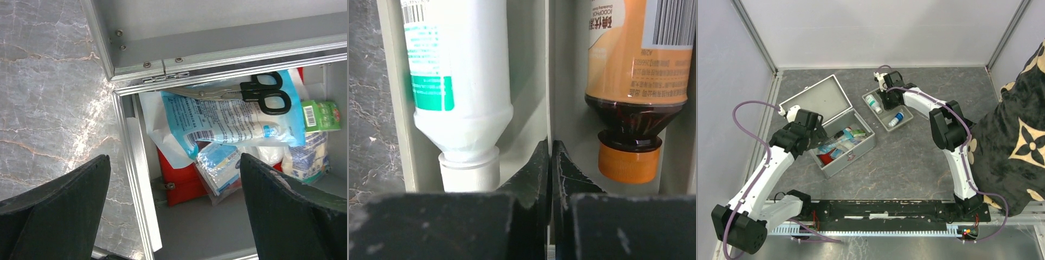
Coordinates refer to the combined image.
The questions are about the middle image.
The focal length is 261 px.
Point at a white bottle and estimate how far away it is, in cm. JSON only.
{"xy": [456, 73], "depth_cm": 10.2}
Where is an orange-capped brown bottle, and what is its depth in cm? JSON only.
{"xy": [640, 61], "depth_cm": 10.5}
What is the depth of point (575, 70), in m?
0.147
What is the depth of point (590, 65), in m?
0.120
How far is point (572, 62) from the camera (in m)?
0.146
